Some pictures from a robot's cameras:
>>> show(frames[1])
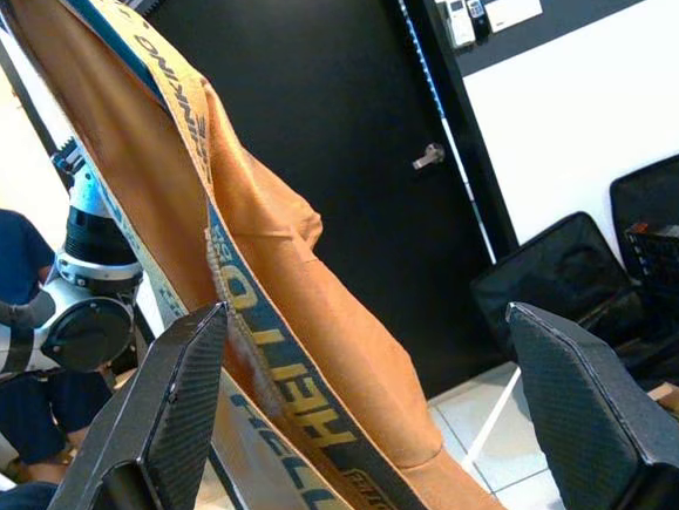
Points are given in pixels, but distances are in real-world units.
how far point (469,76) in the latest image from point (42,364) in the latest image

1200 mm

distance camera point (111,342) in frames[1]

412 mm

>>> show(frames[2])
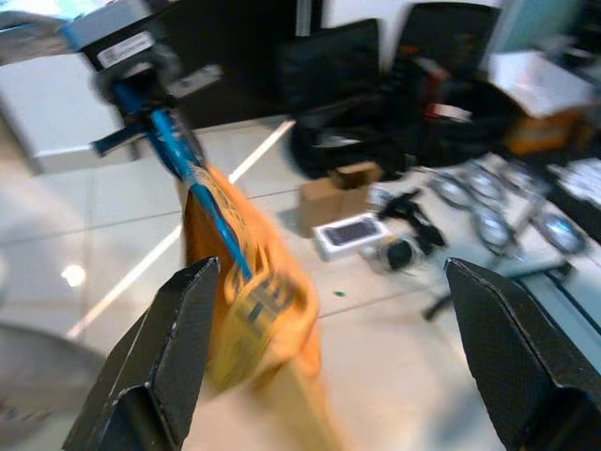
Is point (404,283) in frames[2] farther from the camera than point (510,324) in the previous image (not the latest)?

yes

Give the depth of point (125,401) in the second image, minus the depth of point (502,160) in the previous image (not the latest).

-1232 mm

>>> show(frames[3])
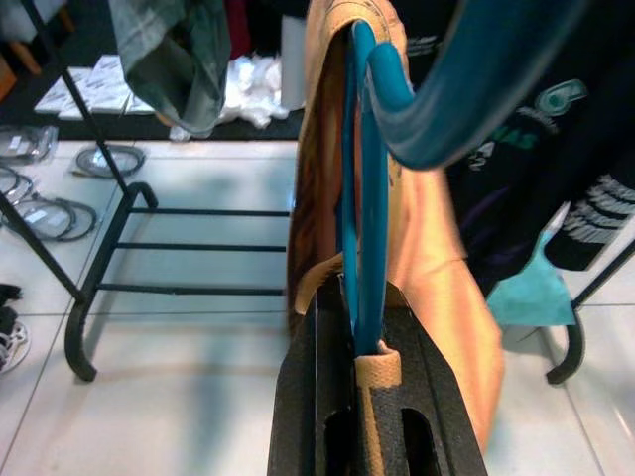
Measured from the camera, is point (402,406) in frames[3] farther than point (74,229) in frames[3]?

no

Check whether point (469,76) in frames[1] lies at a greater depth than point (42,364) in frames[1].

yes

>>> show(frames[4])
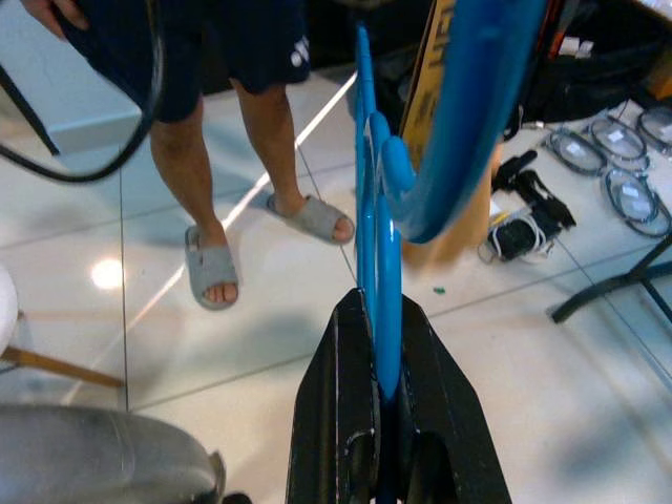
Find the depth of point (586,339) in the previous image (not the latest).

908 mm

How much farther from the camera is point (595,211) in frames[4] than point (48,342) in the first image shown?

731 mm

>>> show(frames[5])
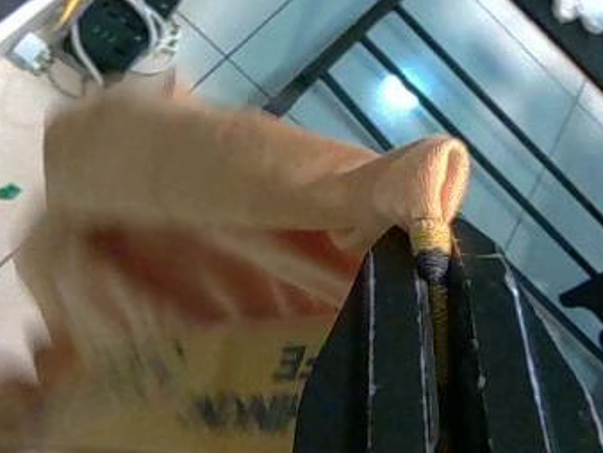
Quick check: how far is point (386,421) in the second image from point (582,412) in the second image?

985 mm

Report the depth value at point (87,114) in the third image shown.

746 mm

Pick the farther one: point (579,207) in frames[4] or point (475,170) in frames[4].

point (579,207) in frames[4]

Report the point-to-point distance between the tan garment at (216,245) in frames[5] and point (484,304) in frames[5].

82 mm

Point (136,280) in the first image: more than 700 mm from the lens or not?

no

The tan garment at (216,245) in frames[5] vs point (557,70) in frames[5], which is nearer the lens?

the tan garment at (216,245) in frames[5]

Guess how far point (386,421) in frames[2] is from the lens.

925 mm

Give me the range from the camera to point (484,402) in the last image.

72 mm

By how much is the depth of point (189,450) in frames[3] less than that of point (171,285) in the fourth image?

289 mm

